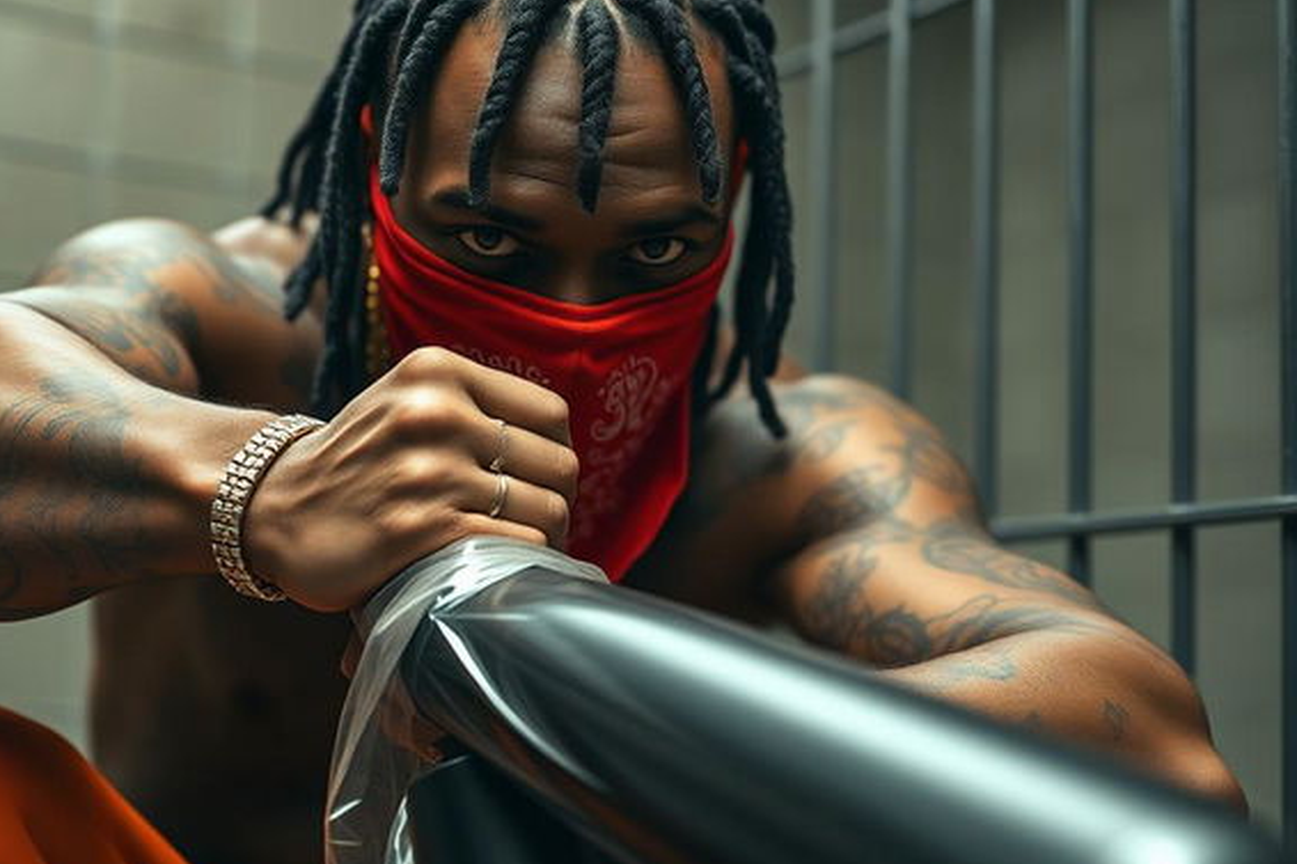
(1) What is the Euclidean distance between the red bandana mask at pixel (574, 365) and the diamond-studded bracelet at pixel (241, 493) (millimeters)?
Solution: 240 mm
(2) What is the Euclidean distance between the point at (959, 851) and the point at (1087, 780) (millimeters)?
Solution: 40 mm
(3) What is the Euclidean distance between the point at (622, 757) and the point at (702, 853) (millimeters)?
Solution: 43 mm
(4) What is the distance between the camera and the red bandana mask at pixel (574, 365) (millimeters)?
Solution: 1307 mm
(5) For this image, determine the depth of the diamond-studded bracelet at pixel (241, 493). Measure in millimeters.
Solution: 1121 mm
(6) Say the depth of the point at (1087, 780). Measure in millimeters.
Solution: 740 mm
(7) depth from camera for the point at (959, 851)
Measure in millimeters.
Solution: 740 mm
